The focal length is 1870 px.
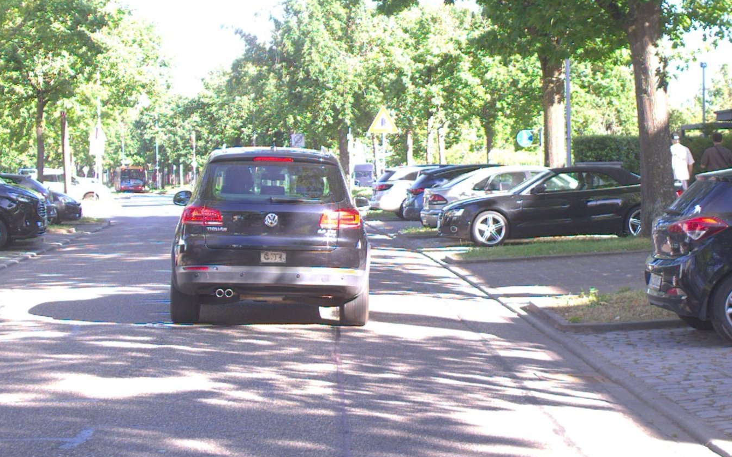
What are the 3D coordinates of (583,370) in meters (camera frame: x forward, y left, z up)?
(14.40, -1.67, -1.08)

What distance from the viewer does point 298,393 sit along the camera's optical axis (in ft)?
40.0

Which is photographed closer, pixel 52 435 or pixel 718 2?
pixel 52 435

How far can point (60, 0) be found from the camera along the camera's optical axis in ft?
144

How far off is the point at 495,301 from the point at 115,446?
10.9 meters

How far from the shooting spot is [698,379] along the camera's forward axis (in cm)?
1333

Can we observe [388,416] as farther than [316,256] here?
No

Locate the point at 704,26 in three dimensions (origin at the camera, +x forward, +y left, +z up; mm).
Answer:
(31111, -5639, 3333)

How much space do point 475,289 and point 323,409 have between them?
37.3 feet

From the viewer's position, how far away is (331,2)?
78.6 m

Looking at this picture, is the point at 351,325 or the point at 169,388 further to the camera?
the point at 351,325

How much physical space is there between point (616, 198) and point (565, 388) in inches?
821

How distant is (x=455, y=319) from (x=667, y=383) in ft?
18.1

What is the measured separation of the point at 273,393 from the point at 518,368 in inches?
109

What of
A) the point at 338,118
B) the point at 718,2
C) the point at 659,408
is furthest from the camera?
the point at 338,118

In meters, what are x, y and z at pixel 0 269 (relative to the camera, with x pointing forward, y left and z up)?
(28.02, 5.49, -0.61)

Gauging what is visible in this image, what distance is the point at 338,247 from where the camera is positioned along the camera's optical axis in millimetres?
16291

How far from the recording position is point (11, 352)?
14892mm

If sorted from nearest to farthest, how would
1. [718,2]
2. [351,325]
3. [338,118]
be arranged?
[351,325]
[718,2]
[338,118]

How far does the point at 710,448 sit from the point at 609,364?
13.8ft

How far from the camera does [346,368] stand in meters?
13.8

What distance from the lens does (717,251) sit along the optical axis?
596 inches

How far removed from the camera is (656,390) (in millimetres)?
12961
